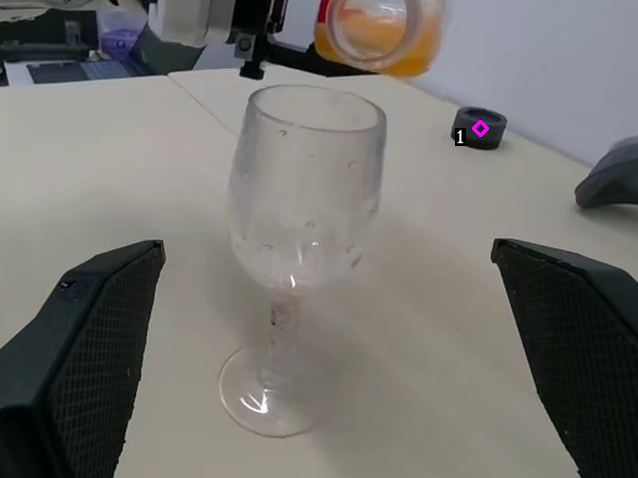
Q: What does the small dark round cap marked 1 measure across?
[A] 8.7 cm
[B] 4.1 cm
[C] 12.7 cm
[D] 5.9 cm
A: [D]
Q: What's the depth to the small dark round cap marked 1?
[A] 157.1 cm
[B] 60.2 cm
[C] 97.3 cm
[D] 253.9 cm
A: [B]
